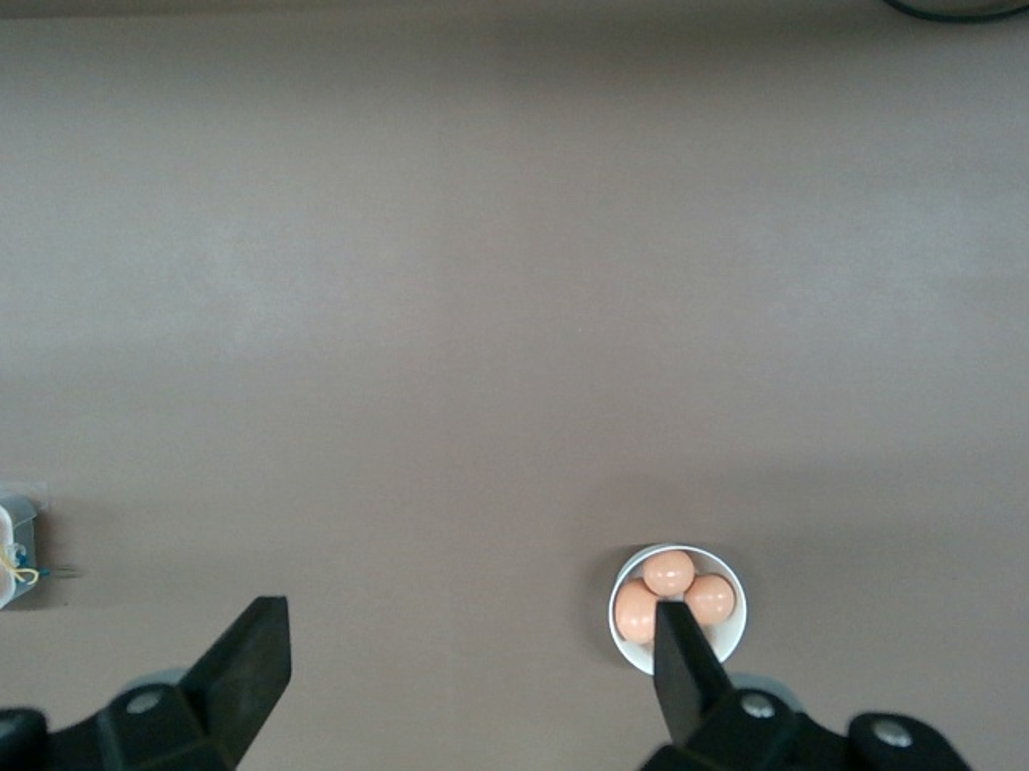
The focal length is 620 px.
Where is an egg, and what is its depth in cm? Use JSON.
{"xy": [669, 571], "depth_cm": 52.5}
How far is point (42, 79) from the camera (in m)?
0.551
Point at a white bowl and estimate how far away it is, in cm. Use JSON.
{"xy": [724, 635], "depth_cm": 53.7}
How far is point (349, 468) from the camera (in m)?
0.572
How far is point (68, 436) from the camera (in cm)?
57.5
